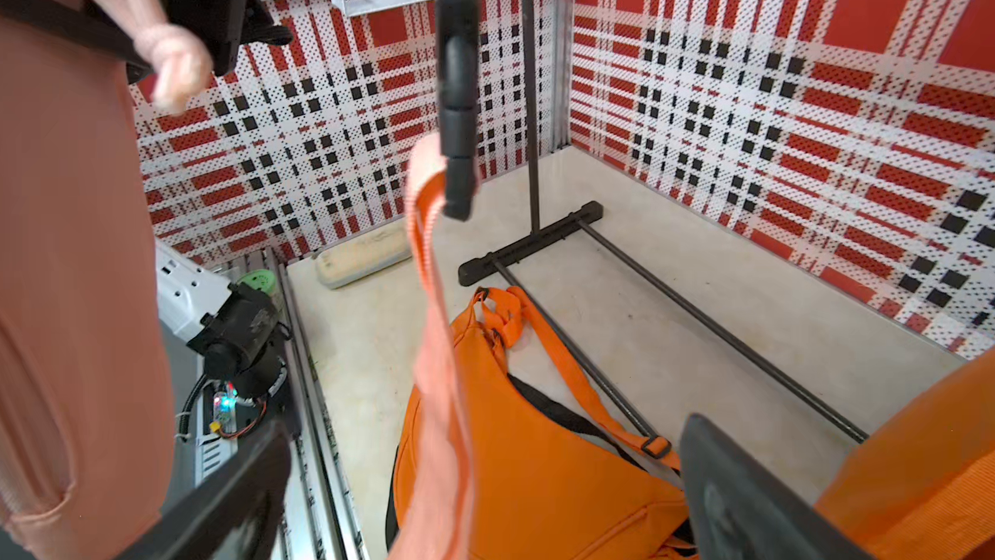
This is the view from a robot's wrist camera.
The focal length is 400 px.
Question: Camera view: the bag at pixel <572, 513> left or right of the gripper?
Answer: Right

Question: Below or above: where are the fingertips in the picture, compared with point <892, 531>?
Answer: Above

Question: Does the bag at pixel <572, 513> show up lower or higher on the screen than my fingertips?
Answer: Lower

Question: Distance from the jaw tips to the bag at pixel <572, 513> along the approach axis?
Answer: 16.0 centimeters

